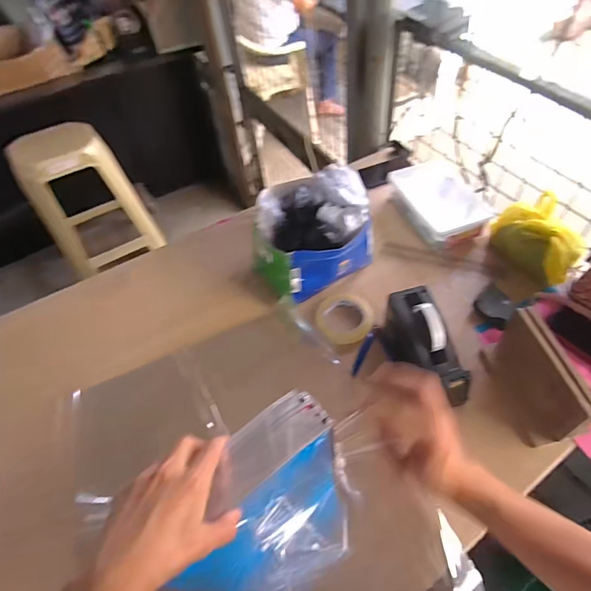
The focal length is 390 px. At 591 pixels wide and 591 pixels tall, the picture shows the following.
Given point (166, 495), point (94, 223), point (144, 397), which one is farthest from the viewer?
point (94, 223)

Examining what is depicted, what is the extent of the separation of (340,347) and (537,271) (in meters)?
0.439

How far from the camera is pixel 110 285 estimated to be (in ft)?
3.055

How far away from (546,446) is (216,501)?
54.7 centimetres

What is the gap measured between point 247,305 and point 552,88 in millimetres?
751

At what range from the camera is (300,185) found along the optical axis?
2.824ft

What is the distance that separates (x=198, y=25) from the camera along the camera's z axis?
7.400 ft

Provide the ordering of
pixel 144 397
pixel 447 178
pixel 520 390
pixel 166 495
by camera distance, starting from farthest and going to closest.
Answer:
pixel 447 178 > pixel 144 397 > pixel 520 390 > pixel 166 495

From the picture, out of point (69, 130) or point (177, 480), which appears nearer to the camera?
point (177, 480)

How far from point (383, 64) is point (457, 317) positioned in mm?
707

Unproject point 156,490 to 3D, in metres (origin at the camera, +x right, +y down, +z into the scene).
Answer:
(-0.104, 0.150, 0.302)

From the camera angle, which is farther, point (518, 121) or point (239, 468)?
point (518, 121)

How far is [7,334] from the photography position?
0.879 m

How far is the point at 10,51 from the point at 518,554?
2.663 meters

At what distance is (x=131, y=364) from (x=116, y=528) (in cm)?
72.5

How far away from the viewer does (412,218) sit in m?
0.933

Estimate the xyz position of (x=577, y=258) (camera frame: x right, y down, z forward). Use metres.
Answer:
(0.580, -0.075, 0.759)

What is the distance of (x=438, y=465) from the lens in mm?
343

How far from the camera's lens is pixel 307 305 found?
800mm

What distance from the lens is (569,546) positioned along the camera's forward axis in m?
0.311

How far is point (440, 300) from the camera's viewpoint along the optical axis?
788mm

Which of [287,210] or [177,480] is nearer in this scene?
[177,480]

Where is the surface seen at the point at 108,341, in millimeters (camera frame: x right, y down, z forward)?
(-420, 112, 950)
